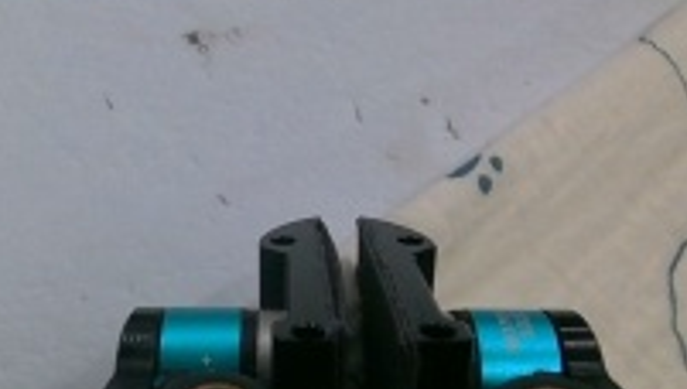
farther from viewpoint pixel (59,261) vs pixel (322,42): pixel (322,42)
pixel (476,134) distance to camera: 17 cm
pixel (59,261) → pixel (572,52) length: 13 cm
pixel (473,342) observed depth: 8 cm
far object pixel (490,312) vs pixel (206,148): pixel (206,148)
